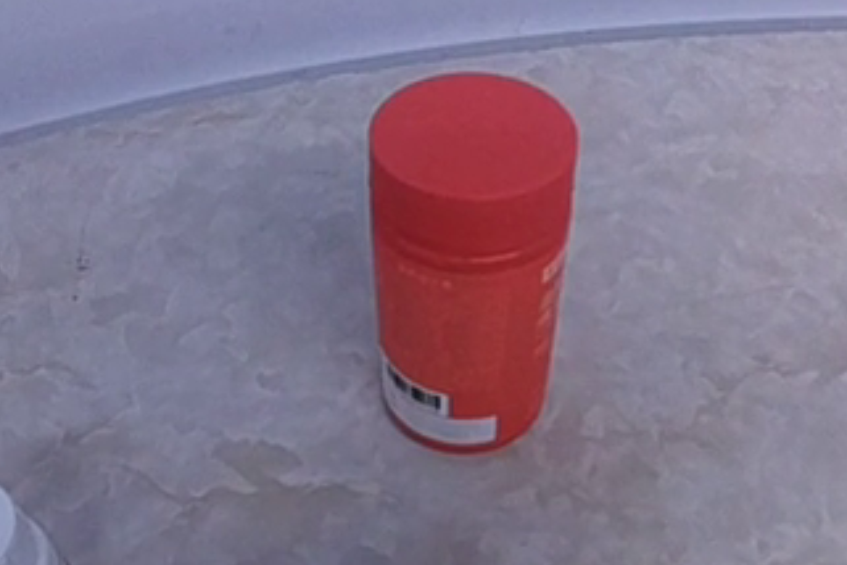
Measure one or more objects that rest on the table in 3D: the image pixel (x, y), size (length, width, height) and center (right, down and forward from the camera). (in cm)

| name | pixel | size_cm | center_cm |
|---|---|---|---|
| red plastic jar | [473, 175] | [4.8, 4.7, 10.7] | [1.2, 0.3, 26.2] |

